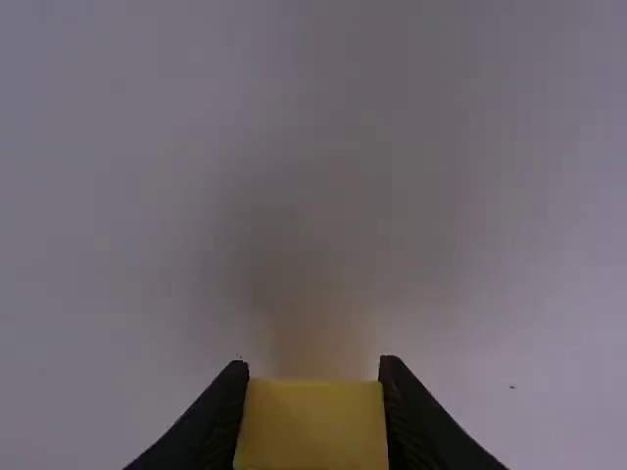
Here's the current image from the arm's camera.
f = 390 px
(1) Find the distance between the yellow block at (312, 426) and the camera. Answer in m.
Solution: about 0.082 metres
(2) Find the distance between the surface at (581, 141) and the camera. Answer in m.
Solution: about 0.090 metres
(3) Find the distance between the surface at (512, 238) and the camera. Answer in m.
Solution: about 0.101 metres
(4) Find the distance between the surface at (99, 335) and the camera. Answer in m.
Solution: about 0.118 metres
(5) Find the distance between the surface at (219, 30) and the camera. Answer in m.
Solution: about 0.082 metres
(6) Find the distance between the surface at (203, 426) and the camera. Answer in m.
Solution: about 0.062 metres
